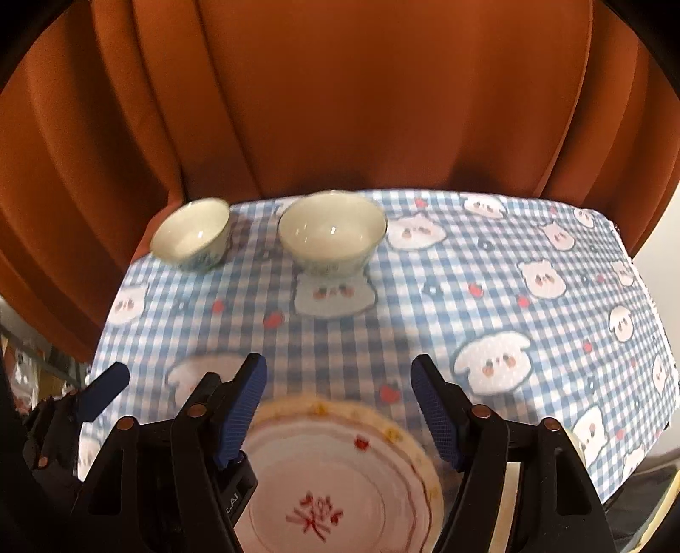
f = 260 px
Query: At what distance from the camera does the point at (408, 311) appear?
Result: 0.303 m.
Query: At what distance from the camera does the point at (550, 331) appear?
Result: 0.273 m.
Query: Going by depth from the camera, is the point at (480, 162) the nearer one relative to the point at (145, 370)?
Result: No.
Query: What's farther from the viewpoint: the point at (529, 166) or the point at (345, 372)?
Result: The point at (529, 166).
